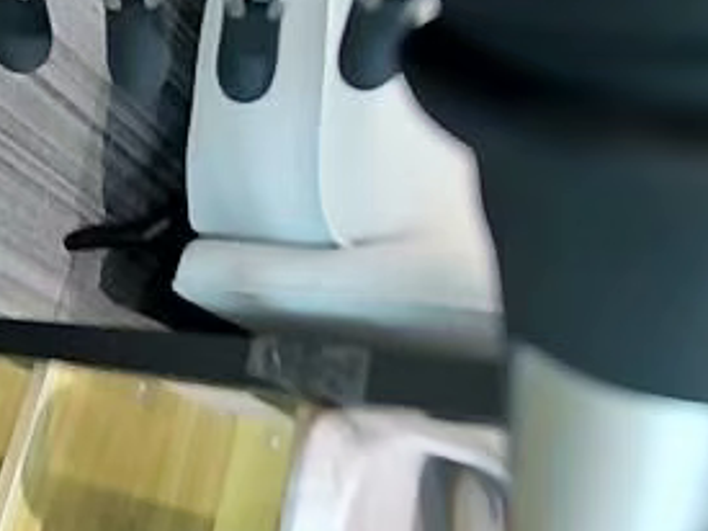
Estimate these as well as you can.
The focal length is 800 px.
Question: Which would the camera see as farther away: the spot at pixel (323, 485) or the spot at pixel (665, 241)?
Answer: spot at pixel (323, 485)

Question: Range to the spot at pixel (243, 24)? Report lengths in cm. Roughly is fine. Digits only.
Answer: 16

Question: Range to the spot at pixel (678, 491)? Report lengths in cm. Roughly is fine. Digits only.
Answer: 7

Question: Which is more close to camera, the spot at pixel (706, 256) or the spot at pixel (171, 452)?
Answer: spot at pixel (706, 256)

